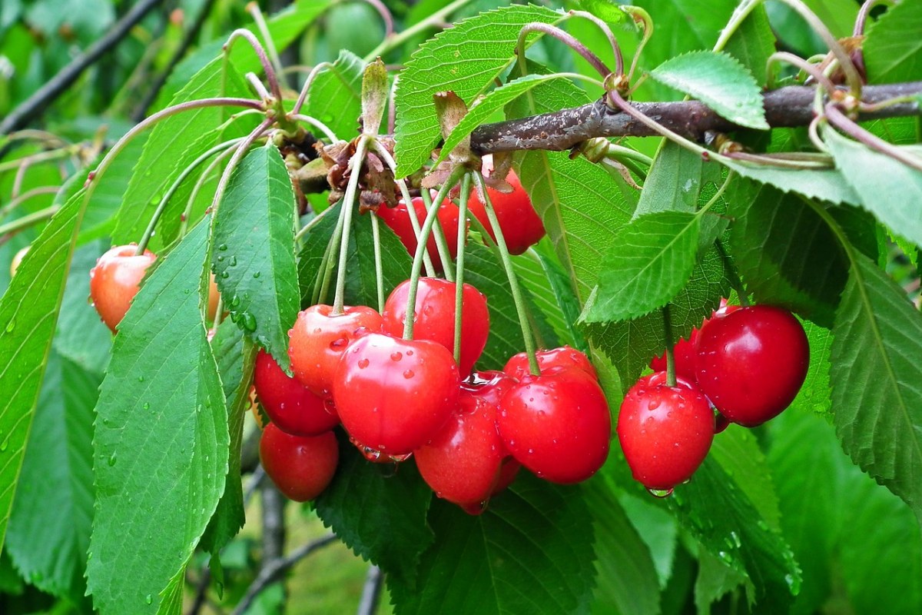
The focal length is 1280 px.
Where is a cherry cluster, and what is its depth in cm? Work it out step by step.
Location: (709, 384)
Edges: (628, 462), (796, 318)
Apparent size = sqrt((796 - 628)^2 + (462 - 318)^2) = 221 px
True size: about 4.0 cm
Distance = focal length * true size / apparent size = 1280 * 4.0 / 221 = 23.2 cm
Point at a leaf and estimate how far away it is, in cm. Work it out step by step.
Location: (259, 250)
Edges: (253, 151), (283, 368)
Apparent size = sqrt((283 - 253)^2 + (368 - 151)^2) = 219 px
True size: about 4.3 cm
Distance = focal length * true size / apparent size = 1280 * 4.3 / 219 = 25.1 cm
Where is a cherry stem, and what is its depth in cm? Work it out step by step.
Location: (509, 275)
Edges: (479, 174), (538, 374)
Apparent size = sqrt((538 - 479)^2 + (374 - 174)^2) = 209 px
True size: about 4.1 cm
Distance = focal length * true size / apparent size = 1280 * 4.1 / 209 = 25.1 cm
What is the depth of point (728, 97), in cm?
21.4
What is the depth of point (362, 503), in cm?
28.5
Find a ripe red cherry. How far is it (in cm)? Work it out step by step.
Location: (469, 448)
Edges: (450, 500), (494, 373)
Apparent size = sqrt((494 - 450)^2 + (500 - 373)^2) = 134 px
True size: about 2.5 cm
Distance = focal length * true size / apparent size = 1280 * 2.5 / 134 = 23.9 cm
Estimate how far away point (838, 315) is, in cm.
22.7
